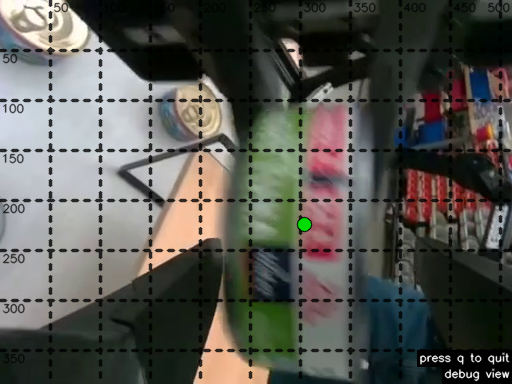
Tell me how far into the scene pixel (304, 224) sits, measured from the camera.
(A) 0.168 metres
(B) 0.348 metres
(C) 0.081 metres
(C) 0.081 metres
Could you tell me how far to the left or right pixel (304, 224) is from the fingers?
0.006 metres left.
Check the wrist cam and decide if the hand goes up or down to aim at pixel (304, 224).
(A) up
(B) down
(A) up
